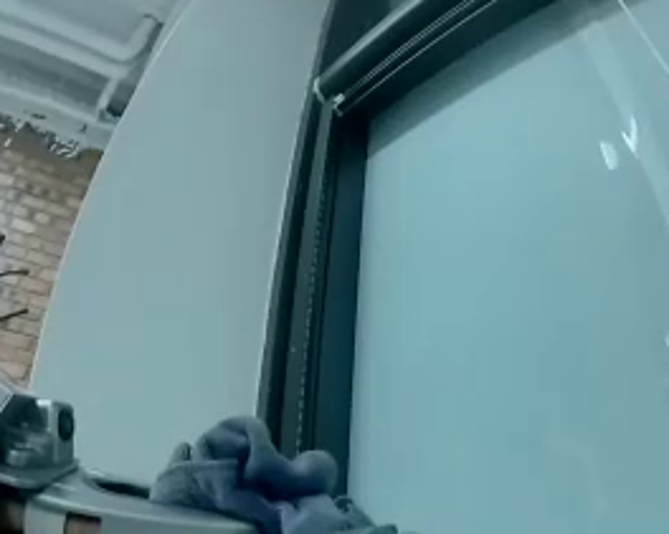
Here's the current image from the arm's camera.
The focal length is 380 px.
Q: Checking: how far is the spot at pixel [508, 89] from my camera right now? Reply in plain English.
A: That's 45.2 cm.
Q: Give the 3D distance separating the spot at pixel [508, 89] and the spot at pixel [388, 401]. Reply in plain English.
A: That's roughly 41.9 cm.
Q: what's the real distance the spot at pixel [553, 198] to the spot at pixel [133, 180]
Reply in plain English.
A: 49.4 cm or so.
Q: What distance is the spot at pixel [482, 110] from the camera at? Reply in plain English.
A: Somewhere near 47.5 cm.
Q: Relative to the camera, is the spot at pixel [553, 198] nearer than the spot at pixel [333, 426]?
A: yes
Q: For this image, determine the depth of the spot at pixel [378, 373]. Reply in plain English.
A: I'd say 45.0 cm.
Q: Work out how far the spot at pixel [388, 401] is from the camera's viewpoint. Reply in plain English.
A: Approximately 42.1 cm.
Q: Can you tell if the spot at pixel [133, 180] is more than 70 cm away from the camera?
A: no
